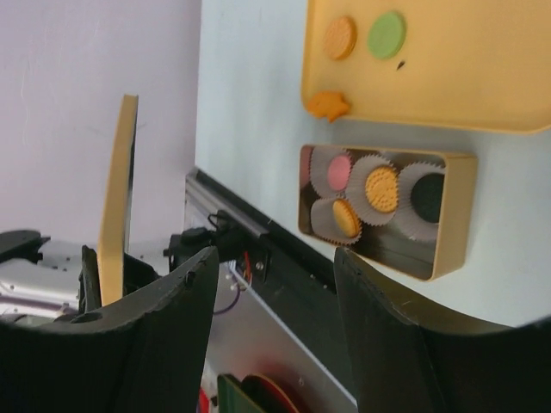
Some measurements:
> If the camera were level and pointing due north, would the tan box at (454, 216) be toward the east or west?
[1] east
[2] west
1
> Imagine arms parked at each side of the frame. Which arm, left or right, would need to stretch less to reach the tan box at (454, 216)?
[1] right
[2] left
1
